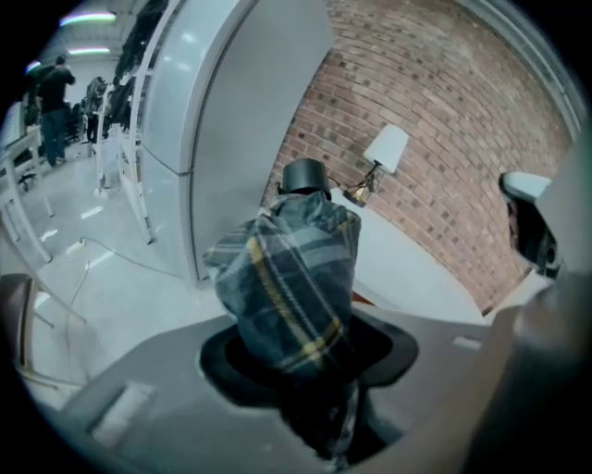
The spot at x=250, y=182 sits 659 mm from the camera.
The estimated depth of the spot at x=212, y=185 from the camera is 456 mm.
Looking through the camera, the spot at x=196, y=299 is about 653 mm away.
From the viewpoint of this photo, the spot at x=244, y=180 is 612 mm away.
